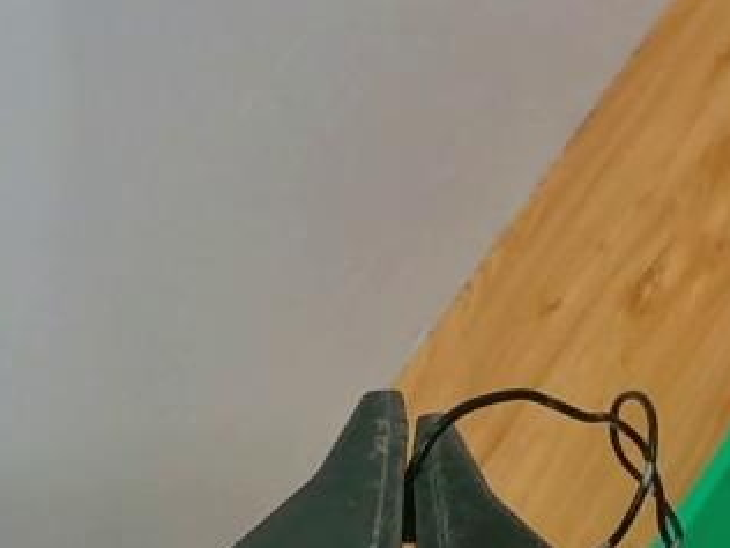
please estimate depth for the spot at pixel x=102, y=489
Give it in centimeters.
64.0 cm.
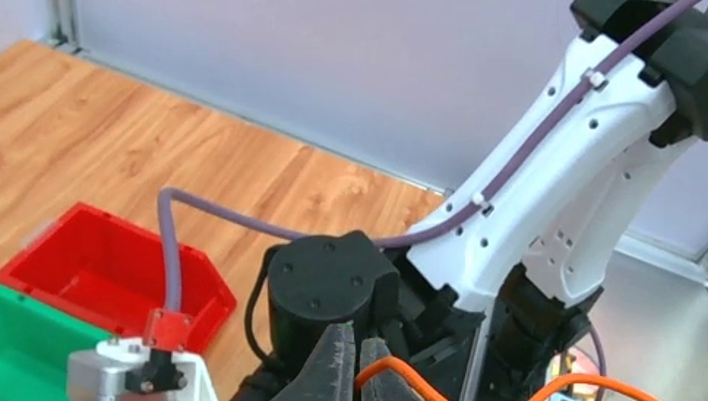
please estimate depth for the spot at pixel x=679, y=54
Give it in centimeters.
34.7 cm.
